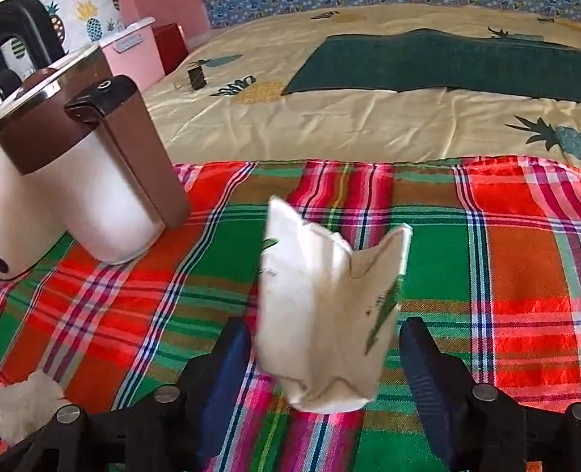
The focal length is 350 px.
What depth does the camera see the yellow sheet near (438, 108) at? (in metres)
0.43 m
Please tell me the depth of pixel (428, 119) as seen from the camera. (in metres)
0.41 m
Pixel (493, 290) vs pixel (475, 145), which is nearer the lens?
pixel (493, 290)
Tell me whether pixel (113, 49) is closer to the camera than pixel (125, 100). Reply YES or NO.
NO
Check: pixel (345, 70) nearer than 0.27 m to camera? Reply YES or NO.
NO
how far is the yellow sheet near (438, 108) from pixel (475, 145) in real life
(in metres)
0.11 m
